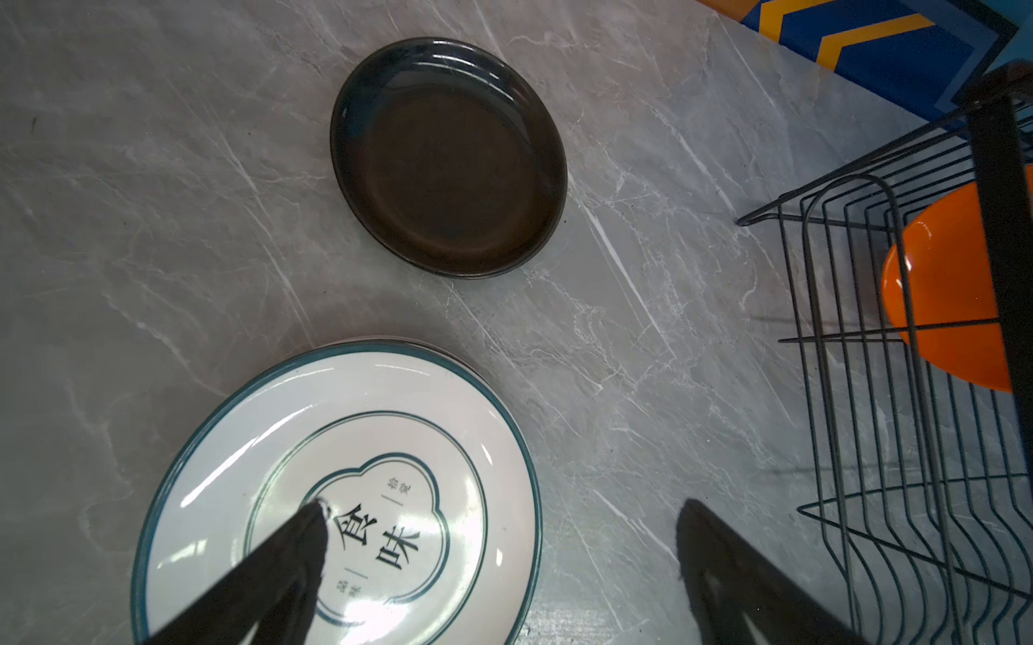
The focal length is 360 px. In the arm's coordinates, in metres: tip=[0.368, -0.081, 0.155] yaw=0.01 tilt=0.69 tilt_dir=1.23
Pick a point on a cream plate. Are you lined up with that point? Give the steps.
Cream plate: pixel (371, 426)
Going straight down, the gripper lands at: (444, 452)
Error right in the image ≈ -0.039 m
Error up in the image ≈ 0.014 m
Image right, in the arm's axes = (cos(yaw), sin(yaw)) = (cos(0.01), sin(0.01)) = (1.000, 0.010)
Image up, in the arm's axes = (-sin(yaw), cos(yaw)) = (-0.010, 1.000)
Move = error right × image right + error up × image up = -0.039 × (1.000, 0.010) + 0.014 × (-0.010, 1.000) = (-0.039, 0.014) m
New position = tip + move = (0.368, -0.081) + (-0.039, 0.014) = (0.329, -0.067) m
Length of the move = √((-0.039)² + 0.014²) = 0.041 m
Lined up (within 0.02 m)? 0.041 ≥ 0.02, so no
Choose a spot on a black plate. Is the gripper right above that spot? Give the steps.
Black plate: pixel (446, 146)
Going straight down, the gripper lands at: (444, 452)
Error right in the image ≈ 0.000 m
Error up in the image ≈ 0.185 m
Image right, in the arm's axes = (cos(yaw), sin(yaw)) = (cos(0.01), sin(0.01)) = (1.000, 0.010)
Image up, in the arm's axes = (-sin(yaw), cos(yaw)) = (-0.010, 1.000)
Move = error right × image right + error up × image up = 0.000 × (1.000, 0.010) + 0.185 × (-0.010, 1.000) = (-0.002, 0.185) m
New position = tip + move = (0.368, -0.081) + (-0.002, 0.185) = (0.366, 0.104) m
Length of the move = √((-0.002)² + 0.185²) = 0.185 m
Lined up (within 0.02 m)? 0.185 ≥ 0.02, so no
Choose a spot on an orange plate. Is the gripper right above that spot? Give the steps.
Orange plate: pixel (931, 234)
Going straight down, the gripper lands at: (444, 452)
Error right in the image ≈ 0.398 m
Error up in the image ≈ 0.148 m
Image right, in the arm's axes = (cos(yaw), sin(yaw)) = (cos(0.01), sin(0.01)) = (1.000, 0.010)
Image up, in the arm's axes = (-sin(yaw), cos(yaw)) = (-0.010, 1.000)
Move = error right × image right + error up × image up = 0.398 × (1.000, 0.010) + 0.148 × (-0.010, 1.000) = (0.397, 0.152) m
New position = tip + move = (0.368, -0.081) + (0.397, 0.152) = (0.765, 0.071) m
Length of the move = √(0.397² + 0.152²) = 0.425 m
Lined up (within 0.02 m)? 0.425 ≥ 0.02, so no
